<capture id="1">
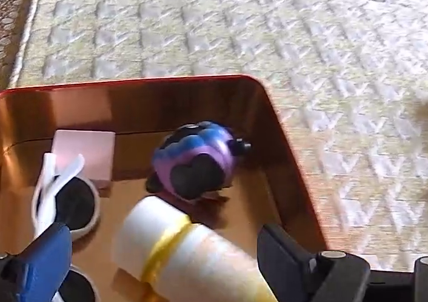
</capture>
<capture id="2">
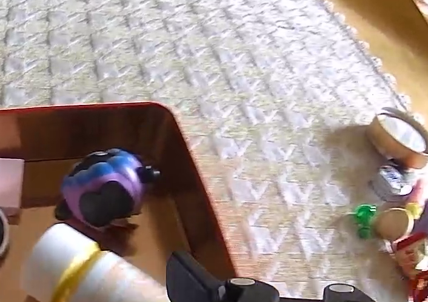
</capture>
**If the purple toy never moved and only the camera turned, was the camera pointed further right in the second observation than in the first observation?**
yes

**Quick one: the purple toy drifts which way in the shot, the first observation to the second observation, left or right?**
left

